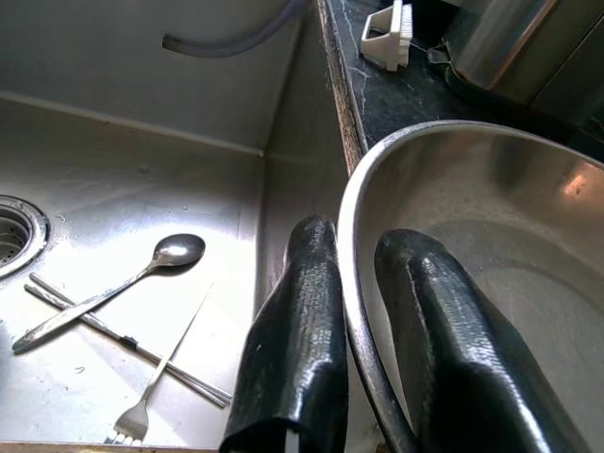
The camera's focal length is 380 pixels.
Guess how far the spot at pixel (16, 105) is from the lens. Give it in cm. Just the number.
47.0
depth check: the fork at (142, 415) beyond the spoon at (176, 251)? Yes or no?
No.
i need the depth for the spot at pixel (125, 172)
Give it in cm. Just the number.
45.4
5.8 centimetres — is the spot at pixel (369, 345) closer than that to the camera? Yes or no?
No.
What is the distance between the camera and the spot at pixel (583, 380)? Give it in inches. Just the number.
5.4
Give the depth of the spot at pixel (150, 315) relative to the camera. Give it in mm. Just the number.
355
